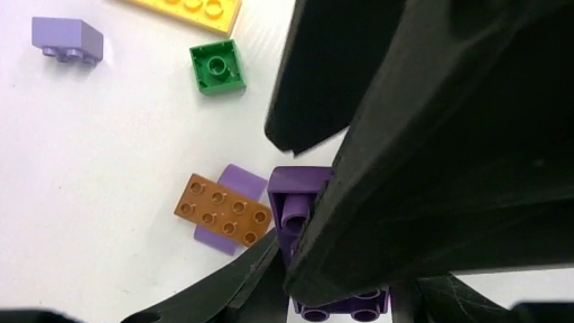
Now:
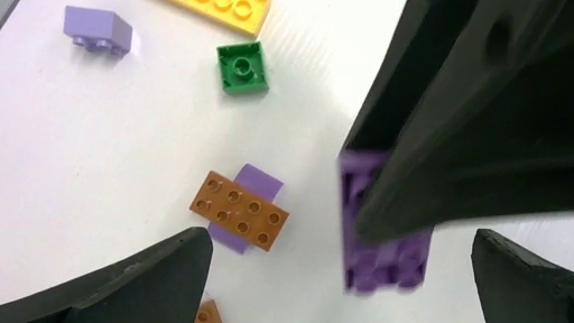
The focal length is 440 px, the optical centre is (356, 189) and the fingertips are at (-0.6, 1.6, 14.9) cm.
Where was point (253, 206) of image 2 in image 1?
[238, 206]
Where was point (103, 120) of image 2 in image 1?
[81, 131]
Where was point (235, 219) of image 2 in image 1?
[221, 220]
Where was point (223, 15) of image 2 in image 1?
[194, 15]
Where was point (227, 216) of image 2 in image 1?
[213, 218]
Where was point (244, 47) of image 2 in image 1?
[218, 46]
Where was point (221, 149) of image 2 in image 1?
[202, 151]
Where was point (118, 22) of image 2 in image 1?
[87, 30]
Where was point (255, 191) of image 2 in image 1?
[239, 191]
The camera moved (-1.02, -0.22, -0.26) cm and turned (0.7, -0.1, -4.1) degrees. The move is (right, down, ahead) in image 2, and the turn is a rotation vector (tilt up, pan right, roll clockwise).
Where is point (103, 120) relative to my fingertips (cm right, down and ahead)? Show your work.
Match in image 1: (81, 131)
Lens distortion: small
With the camera's turn undone = (81, 131) rotated by (-0.7, 0.1, 4.1) degrees = (87, 117)
Shift in x = 87 - 103 = -16 px
Pixels from centre = 87 - 356 = -269 px
Depth = (focal length * move right - pixels from centre * move ahead) / shift = (440 * (-1.02) - (-269) * (-0.26)) / (-16) = (-448.8 - 69.94) / (-16) = -518.74 / (-16) = 32.4 cm
Right of the camera ≈ -18.8 cm
Down from the camera ≈ -5.2 cm
From the fingertips = (right, down, depth) - fingertips = (-18.8, -5.2, 32.4) - (-0.6, 1.6, 14.9) = (-18.2, -6.8, 17.5) cm
Between the fingers? no
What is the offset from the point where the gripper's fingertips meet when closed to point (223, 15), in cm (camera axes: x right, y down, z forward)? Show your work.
Match in image 1: (194, 15)
Lens distortion: small
With the camera's turn undone = (194, 15) rotated by (-0.7, 0.1, 4.1) degrees = (208, 10)
Shift in x = 208 - 223 = -15 px
Pixels from centre = 208 - 356 = -148 px
Depth = (focal length * move right - pixels from centre * move ahead) / shift = (440 * (-1.02) - (-148) * (-0.26)) / (-15) = (-448.8 - 38.48) / (-15) = -487.28 / (-15) = 32.5 cm
Right of the camera ≈ -9.9 cm
Down from the camera ≈ -13.0 cm
From the fingertips = (right, down, depth) - fingertips = (-9.9, -13.0, 32.5) - (-0.6, 1.6, 14.9) = (-9.3, -14.6, 17.6) cm
Between the fingers? no
